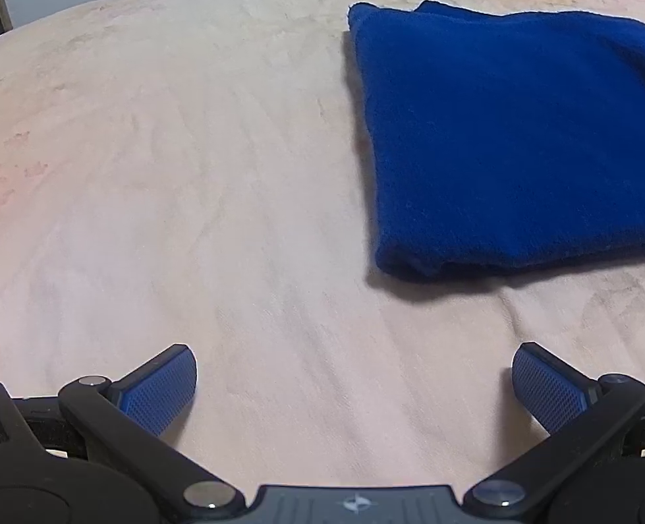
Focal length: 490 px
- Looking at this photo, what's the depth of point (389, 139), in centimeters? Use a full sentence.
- Point (389, 139) lies at roughly 21.4 cm from the camera.
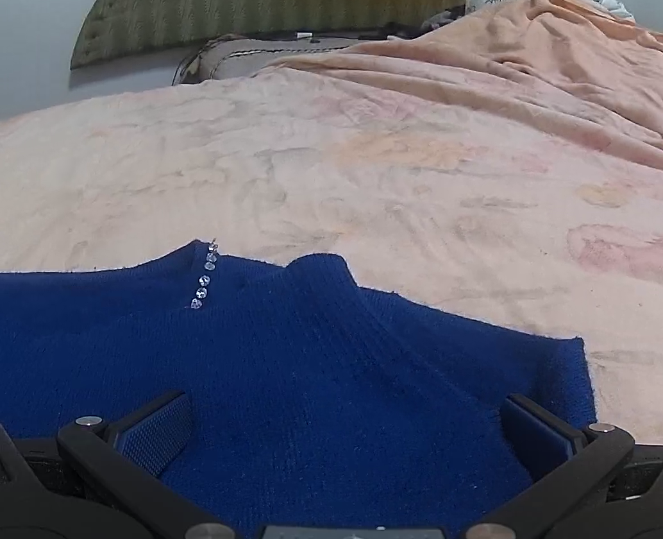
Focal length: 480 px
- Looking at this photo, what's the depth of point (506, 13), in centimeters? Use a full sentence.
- Point (506, 13) lies at roughly 62.8 cm from the camera.
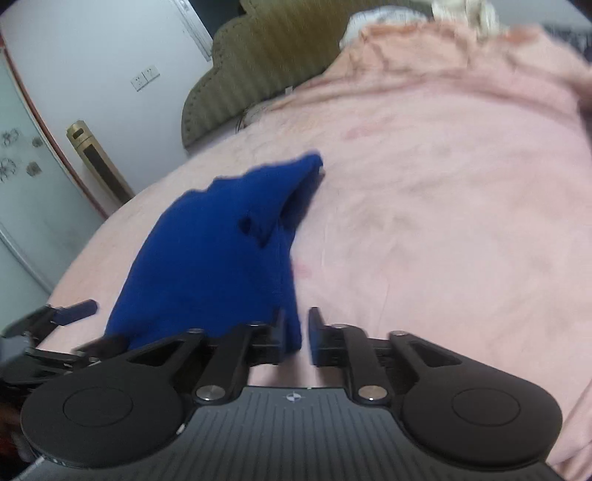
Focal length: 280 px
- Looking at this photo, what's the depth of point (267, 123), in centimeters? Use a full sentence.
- Point (267, 123) lies at roughly 67.9 cm from the camera.
